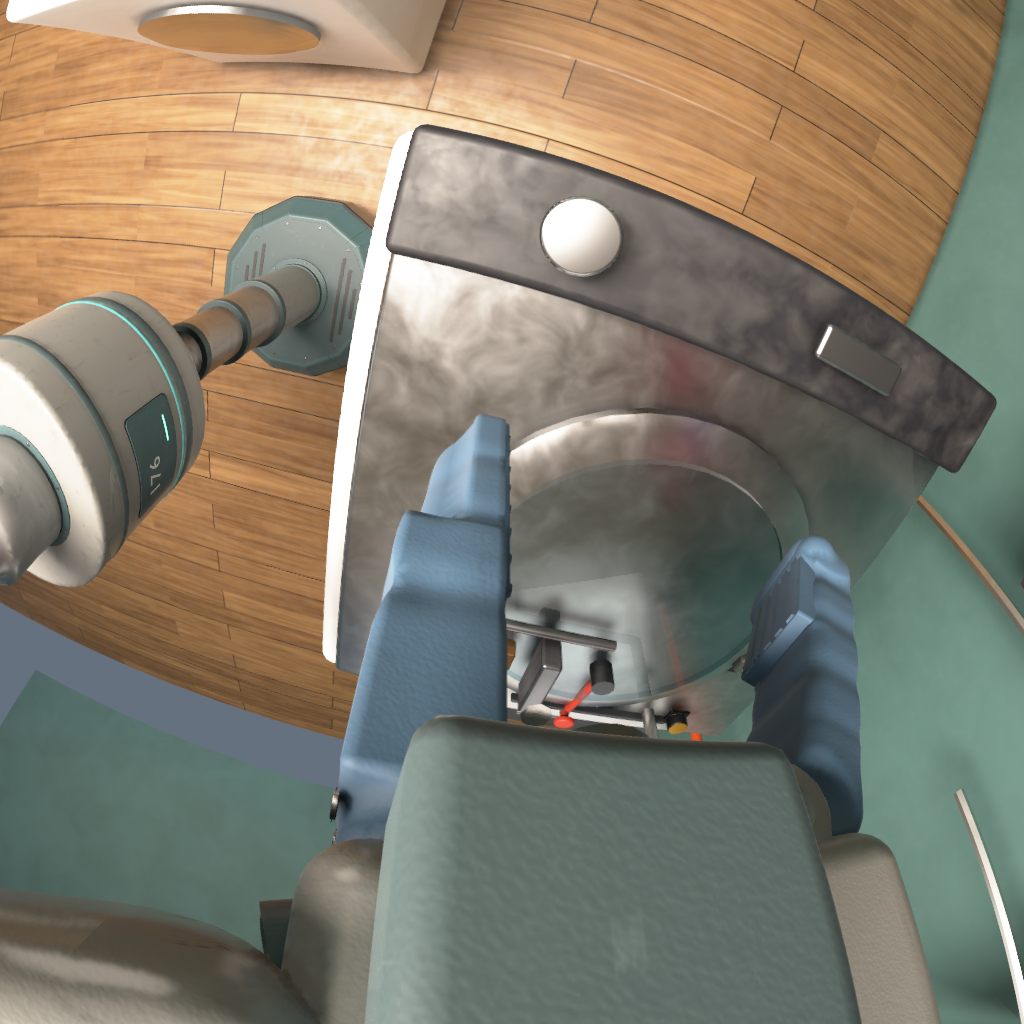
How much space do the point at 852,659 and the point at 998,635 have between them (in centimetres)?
137.9

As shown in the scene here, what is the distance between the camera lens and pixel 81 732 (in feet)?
9.25

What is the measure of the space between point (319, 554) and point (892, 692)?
2121 millimetres

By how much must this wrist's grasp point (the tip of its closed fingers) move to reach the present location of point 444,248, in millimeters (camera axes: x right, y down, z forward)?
(-57, -226, 269)

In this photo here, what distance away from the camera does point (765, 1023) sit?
0.02 m

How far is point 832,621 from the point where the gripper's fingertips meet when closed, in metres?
0.10

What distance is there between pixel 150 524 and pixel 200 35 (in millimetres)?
2016

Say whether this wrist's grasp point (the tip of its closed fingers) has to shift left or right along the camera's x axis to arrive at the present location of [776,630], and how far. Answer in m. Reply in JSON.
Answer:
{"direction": "right", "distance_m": 0.072}

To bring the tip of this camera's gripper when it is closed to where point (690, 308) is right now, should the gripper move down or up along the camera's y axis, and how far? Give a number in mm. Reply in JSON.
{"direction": "up", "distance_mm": 181}

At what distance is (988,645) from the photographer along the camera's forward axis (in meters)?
0.86

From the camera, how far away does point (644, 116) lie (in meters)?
1.08

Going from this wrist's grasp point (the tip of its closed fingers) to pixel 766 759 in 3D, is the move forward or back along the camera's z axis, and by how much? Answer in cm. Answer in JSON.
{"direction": "back", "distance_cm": 11.6}

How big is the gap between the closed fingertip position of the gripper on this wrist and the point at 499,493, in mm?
43

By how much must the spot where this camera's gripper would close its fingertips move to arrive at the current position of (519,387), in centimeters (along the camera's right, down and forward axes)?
(1.2, -12.0, 38.7)

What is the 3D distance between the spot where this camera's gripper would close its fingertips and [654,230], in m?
0.37

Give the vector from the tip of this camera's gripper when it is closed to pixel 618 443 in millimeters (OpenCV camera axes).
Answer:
(119, -61, 389)

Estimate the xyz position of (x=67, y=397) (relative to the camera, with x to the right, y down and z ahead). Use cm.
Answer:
(-47.0, -12.1, 38.8)

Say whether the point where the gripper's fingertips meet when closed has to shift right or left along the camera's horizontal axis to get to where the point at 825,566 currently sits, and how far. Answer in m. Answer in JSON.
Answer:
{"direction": "right", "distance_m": 0.094}

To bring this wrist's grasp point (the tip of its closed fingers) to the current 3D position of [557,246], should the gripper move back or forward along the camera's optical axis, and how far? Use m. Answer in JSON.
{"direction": "forward", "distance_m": 0.230}

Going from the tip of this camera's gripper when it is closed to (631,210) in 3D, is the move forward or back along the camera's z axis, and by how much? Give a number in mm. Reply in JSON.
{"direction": "forward", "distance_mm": 242}
